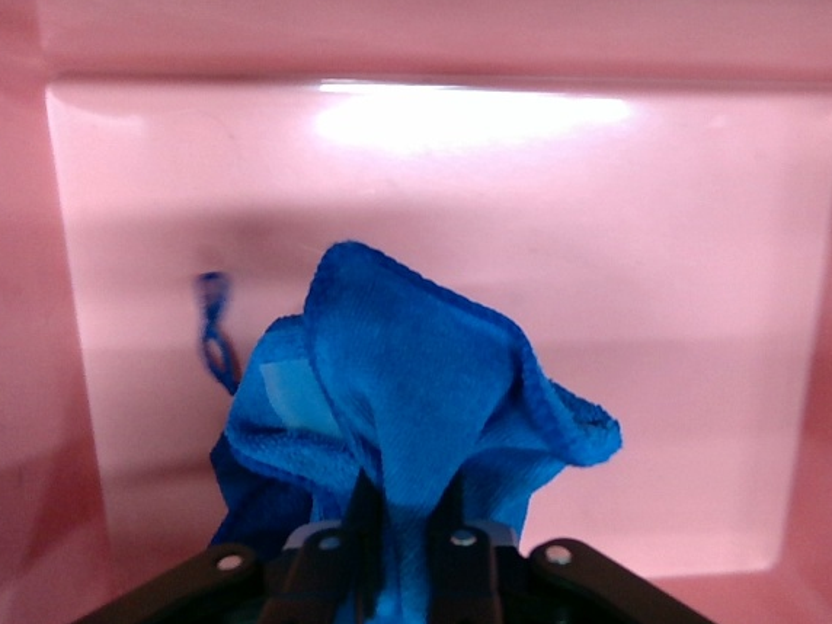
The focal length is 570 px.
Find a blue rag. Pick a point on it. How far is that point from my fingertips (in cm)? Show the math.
Where the fingertips would meet: pixel (410, 496), depth ≈ 16.4 cm
Blue rag: pixel (403, 383), depth ≈ 14.3 cm
Ahead = object depth - fingertip depth = 14.3 - 16.4 = -2.1 cm
Right of the fingertips ≈ 0.0 cm
Down from the fingertips ≈ -3.6 cm
Distance = √(ahead² + right² + down²) = √((-2.1)² + 0.0² + (-3.6)²) = 4.2 cm
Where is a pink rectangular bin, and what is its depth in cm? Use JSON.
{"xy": [639, 147], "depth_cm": 21.2}
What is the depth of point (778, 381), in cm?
24.0
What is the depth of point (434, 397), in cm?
14.2
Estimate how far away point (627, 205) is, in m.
0.217
